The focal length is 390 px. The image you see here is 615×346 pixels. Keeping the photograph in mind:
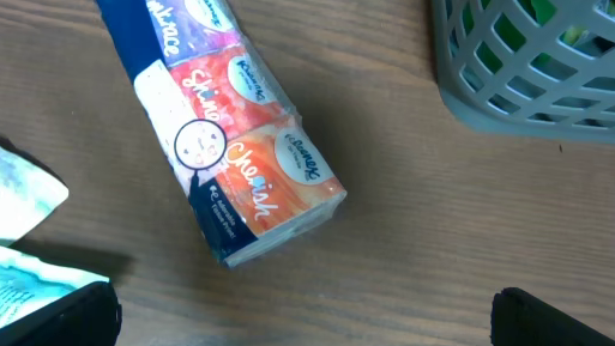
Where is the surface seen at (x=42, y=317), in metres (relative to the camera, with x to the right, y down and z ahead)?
(-0.049, 0.027, 0.072)

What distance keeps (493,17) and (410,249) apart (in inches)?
5.70

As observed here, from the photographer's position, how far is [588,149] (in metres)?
0.297

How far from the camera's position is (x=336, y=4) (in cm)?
31.2

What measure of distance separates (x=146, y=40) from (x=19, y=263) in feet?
0.455

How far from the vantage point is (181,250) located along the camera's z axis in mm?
237

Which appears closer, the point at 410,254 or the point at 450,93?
the point at 410,254

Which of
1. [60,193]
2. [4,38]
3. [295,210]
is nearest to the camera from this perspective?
[295,210]

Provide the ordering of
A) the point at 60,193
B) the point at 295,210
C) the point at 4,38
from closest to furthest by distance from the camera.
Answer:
1. the point at 295,210
2. the point at 60,193
3. the point at 4,38

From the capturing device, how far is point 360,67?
0.968 ft

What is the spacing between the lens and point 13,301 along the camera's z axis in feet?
0.587

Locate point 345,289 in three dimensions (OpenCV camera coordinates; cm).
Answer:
(2.4, 7.2, 24.2)

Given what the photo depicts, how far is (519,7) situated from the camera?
0.181 meters

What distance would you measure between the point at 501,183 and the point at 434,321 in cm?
11.0

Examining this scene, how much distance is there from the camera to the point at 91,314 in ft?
0.277

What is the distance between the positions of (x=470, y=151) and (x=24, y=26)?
13.06 inches

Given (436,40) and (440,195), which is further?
(436,40)

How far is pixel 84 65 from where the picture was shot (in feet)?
0.877

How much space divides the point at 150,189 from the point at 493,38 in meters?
0.219

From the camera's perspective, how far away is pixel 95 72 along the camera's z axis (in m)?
0.267

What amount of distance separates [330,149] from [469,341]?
0.493 ft

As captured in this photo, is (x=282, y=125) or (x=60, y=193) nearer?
(x=282, y=125)

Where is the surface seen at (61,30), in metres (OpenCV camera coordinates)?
(-0.176, -0.102, 0.274)
